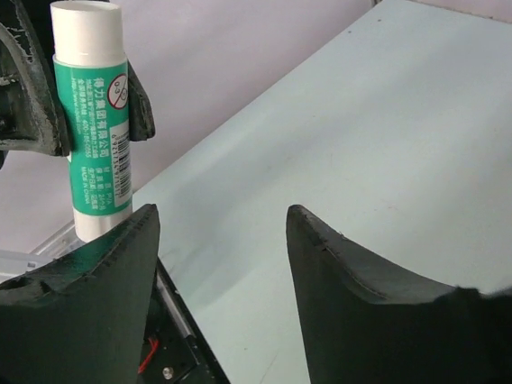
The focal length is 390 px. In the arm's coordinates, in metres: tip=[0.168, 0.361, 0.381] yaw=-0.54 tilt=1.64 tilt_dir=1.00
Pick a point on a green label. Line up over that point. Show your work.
Green label: at (93, 88)
Going straight down, the gripper lands at: (220, 213)
Offset right in the picture ~ -0.006 m
Offset up in the picture ~ -0.002 m
Picture right, in the arm's axes = (cos(yaw), sin(yaw)) = (cos(-0.54), sin(-0.54)) = (0.858, -0.514)
Picture up, in the arm's axes = (-sin(yaw), cos(yaw)) = (0.514, 0.858)
Move = offset right * picture right + offset up * picture up = -0.006 * (0.858, -0.514) + (-0.002) * (0.514, 0.858) = (-0.006, 0.001) m
Target = tip + move = (0.168, 0.361) + (-0.006, 0.001) = (0.162, 0.362) m
Distance to move = sqrt((-0.006)**2 + 0.001**2) = 0.006 m
Lined up before the move (within 0.02 m)? 0.006 < 0.02, so yes
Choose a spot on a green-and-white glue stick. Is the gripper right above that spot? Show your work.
Green-and-white glue stick: at (87, 25)
Going straight down, the gripper lands at: (220, 213)
Offset right in the picture ~ 0.001 m
Offset up in the picture ~ 0.005 m
Picture right, in the arm's axes = (cos(yaw), sin(yaw)) = (cos(-0.54), sin(-0.54)) = (0.858, -0.514)
Picture up, in the arm's axes = (-sin(yaw), cos(yaw)) = (0.514, 0.858)
Move = offset right * picture right + offset up * picture up = 0.001 * (0.858, -0.514) + 0.005 * (0.514, 0.858) = (0.003, 0.004) m
Target = tip + move = (0.168, 0.361) + (0.003, 0.004) = (0.171, 0.365) m
Distance to move = sqrt(0.003**2 + 0.004**2) = 0.005 m
Lined up (within 0.02 m)? 0.005 < 0.02, so yes
